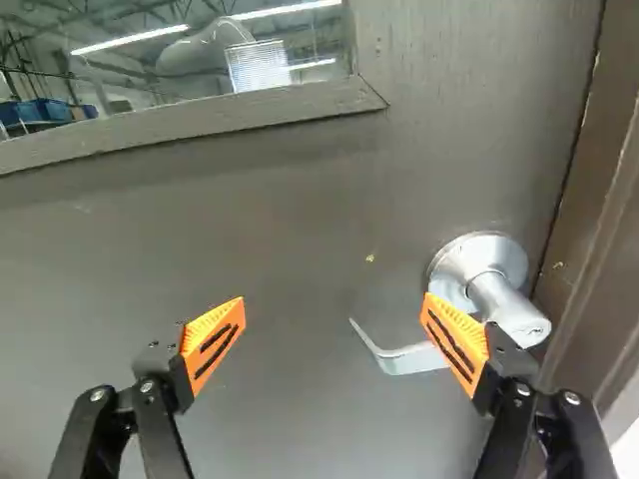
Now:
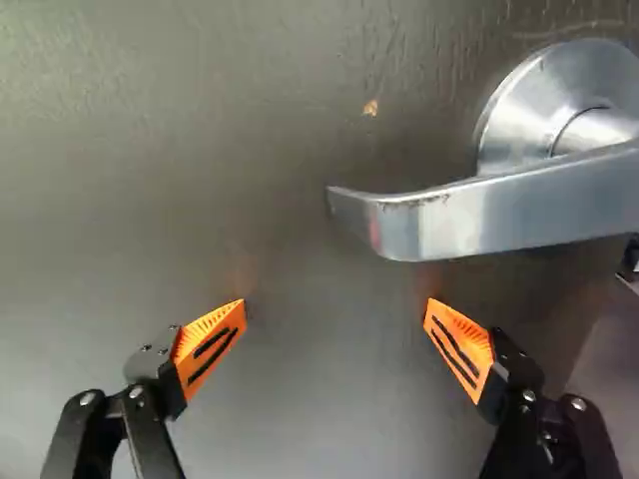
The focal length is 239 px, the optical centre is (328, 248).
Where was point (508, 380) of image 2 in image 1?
on the gripper
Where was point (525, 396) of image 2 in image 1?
on the gripper
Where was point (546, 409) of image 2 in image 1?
on the gripper
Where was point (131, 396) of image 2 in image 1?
on the gripper
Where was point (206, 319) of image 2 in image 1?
moved
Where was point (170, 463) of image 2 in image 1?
on the gripper
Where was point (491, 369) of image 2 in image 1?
moved
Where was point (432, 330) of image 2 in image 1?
moved
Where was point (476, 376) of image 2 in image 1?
moved
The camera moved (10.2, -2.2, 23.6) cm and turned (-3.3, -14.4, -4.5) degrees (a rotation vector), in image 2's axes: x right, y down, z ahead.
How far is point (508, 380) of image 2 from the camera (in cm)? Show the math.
In image 1: it moves with the camera, so can't triangulate
Depth by eye ≈ 10.7 cm
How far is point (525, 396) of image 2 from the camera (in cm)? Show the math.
In image 1: it moves with the camera, so can't triangulate
Depth by eye ≈ 9.8 cm
